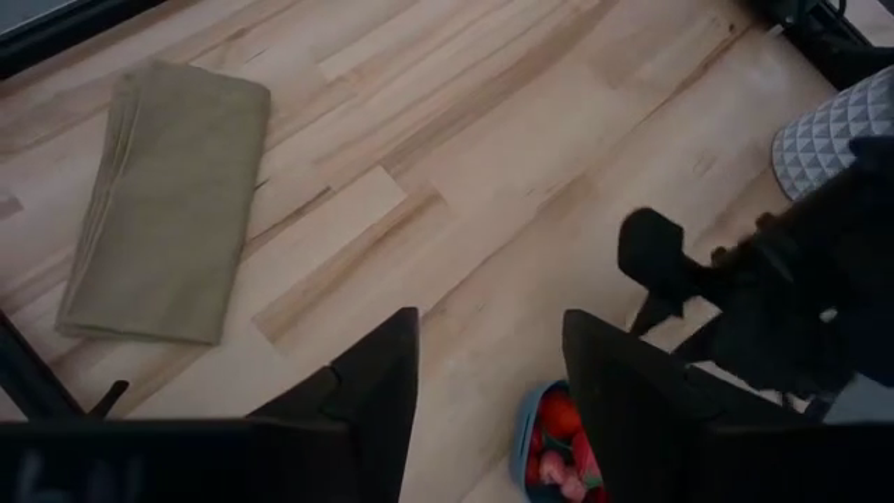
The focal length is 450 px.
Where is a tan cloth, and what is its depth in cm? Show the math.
Pixel: (162, 232)
Opposite edges: (136, 337), (201, 71)
Apparent size = √((201 - 136)² + (337 - 71)²) = 274 px
Physical size ≈ 23.4 cm
Depth = focal length · physical size / apparent size = 450 · 23.4 / 274 = 38.4 cm
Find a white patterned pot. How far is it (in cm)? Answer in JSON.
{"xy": [812, 152], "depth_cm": 48.0}
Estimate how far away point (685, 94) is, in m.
0.535
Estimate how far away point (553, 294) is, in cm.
43.9
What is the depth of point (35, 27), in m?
0.386
